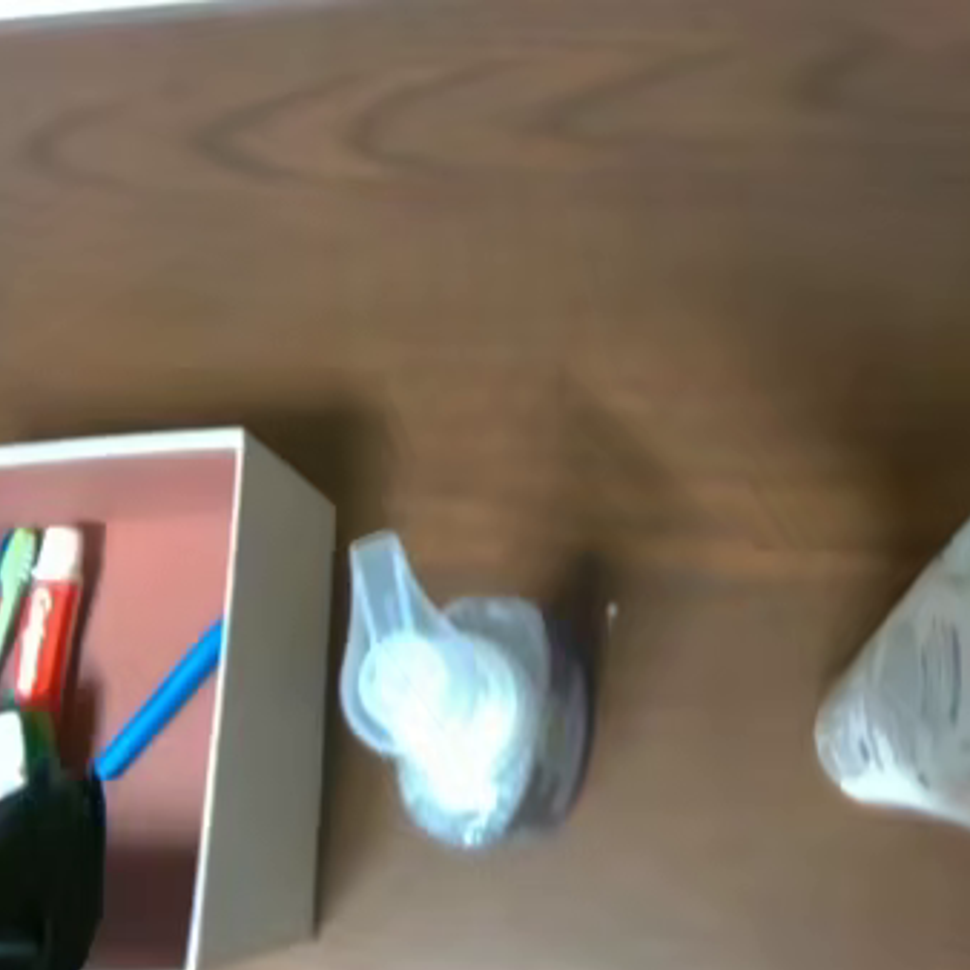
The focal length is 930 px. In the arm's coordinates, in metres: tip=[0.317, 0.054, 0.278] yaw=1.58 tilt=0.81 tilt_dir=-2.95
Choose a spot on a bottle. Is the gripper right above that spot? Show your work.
Bottle: pixel (466, 701)
Where the gripper would land: (698, 862)
Offset right in the image ≈ -0.056 m
Offset up in the image ≈ 0.042 m
Image right, in the arm's axes = (cos(yaw), sin(yaw)) = (cos(1.58), sin(1.58)) = (-0.009, 1.000)
Image up, in the arm's axes = (-sin(yaw), cos(yaw)) = (-1.000, -0.009)
Move = offset right · image right + offset up · image up = -0.056 · (-0.009, 1.000) + 0.042 · (-1.000, -0.009) = (-0.041, -0.056) m
New position = tip + move = (0.317, 0.054) + (-0.041, -0.056) = (0.276, -0.002) m
Distance to move = √((-0.041)² + (-0.056)²) = 0.069 m
Lined up (within 0.02 m)? 0.069 ≥ 0.02, so no
